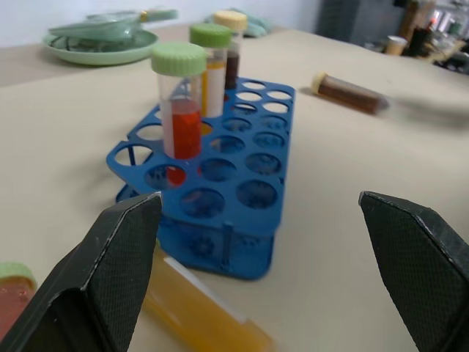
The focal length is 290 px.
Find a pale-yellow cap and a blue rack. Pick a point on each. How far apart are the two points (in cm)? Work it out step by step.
Pale-yellow cap: pixel (233, 20), depth ≈ 27.2 cm
Blue rack: pixel (220, 221), depth ≈ 16.6 cm
Gap across the image ≈ 17.4 cm
Depth gap = 27.2 − 16.6 = 10.6 cm
Straight-line distance = √(gap across the image² + depth gap²) = √(17.4² + 10.6²) = 20.4 cm
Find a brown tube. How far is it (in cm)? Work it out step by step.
Position in the image: (359, 98)
Edges: (314, 81), (384, 108)
Apparent size = √((384 − 314)² + (108 − 81)²) = 75 px
Real size ≈ 11.0 cm
Distance from the camera = focal length × real size ÷ apparent size = 290 × 11.0 ÷ 75 = 42.5 cm
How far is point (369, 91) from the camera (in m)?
0.422
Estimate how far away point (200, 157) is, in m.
0.214
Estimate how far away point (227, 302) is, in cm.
17.0
